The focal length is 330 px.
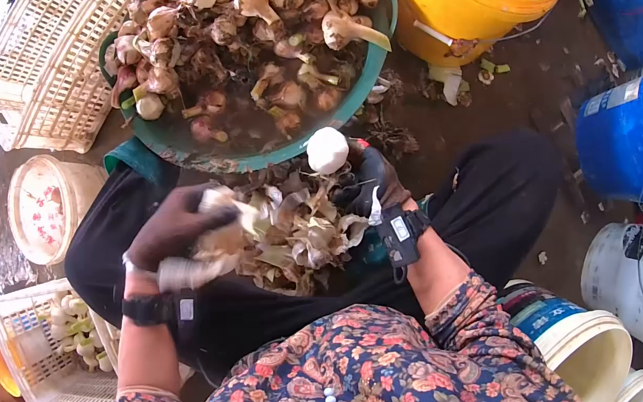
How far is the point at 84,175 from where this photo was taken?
1.989 ft

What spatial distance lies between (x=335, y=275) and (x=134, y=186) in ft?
1.523

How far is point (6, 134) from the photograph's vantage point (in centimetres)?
47.5

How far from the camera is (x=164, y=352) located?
314 millimetres

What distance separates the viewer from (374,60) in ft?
1.752

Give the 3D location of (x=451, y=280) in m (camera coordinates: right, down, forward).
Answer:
(0.155, 0.093, 0.354)

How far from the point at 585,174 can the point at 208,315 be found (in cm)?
75.0

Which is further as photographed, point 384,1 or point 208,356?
point 384,1

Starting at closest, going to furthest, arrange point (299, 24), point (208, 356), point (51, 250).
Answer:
point (208, 356) → point (299, 24) → point (51, 250)

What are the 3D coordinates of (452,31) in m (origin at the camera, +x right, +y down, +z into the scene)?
(0.243, -0.299, 0.490)

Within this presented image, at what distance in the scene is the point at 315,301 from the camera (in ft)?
1.415

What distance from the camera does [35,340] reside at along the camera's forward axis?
646mm

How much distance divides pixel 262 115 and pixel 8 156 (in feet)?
3.933

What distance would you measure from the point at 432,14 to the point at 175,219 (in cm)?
51.4

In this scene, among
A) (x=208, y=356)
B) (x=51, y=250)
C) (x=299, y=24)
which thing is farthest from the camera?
(x=51, y=250)

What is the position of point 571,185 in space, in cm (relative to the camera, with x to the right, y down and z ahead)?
(64.3, -3.4, 64.0)

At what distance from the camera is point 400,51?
2.303 ft

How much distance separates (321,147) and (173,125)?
1.152 ft

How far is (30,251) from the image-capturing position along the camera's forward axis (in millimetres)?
540

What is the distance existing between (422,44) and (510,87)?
0.246 metres

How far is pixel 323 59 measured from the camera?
22.42 inches
